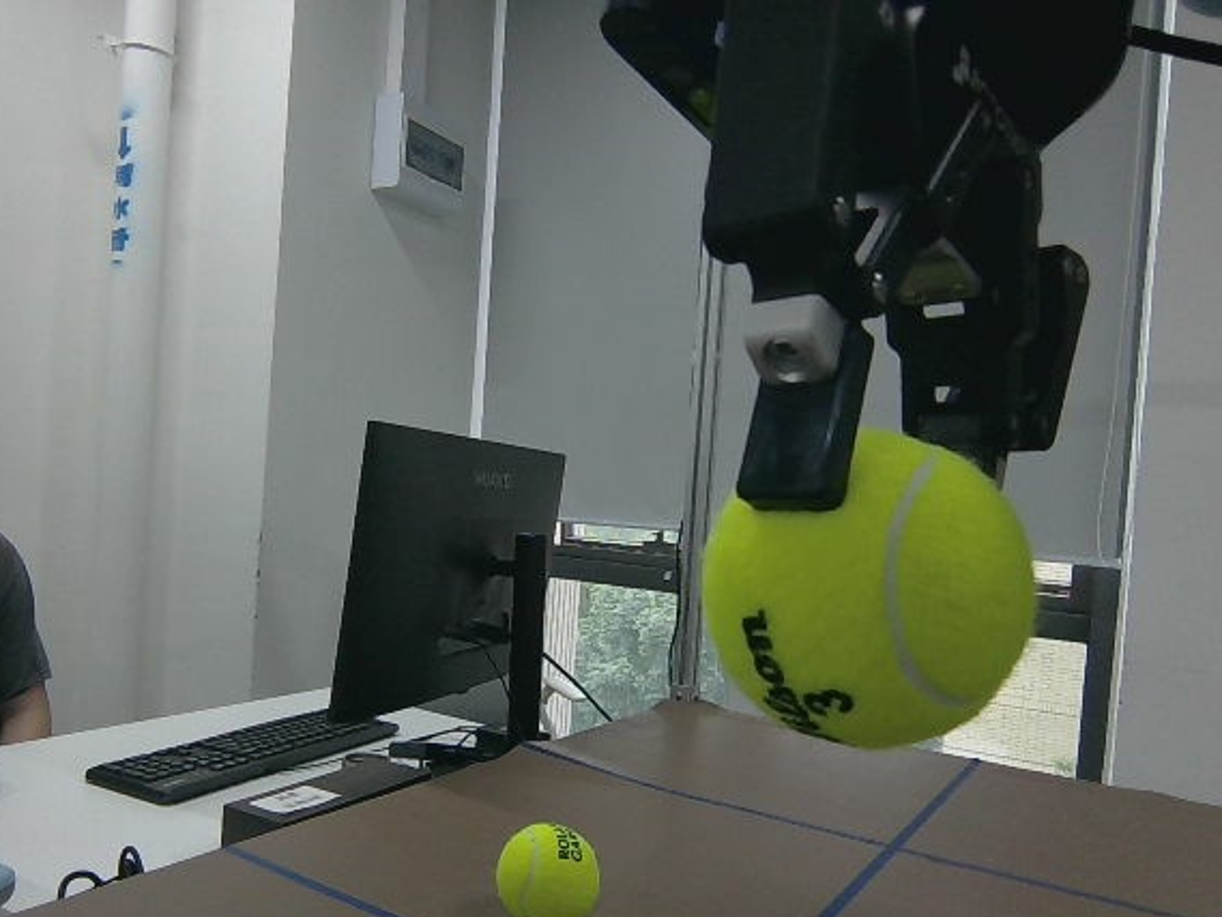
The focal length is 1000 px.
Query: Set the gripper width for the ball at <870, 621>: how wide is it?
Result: 69 millimeters.
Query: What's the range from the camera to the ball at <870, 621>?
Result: 202 millimeters.
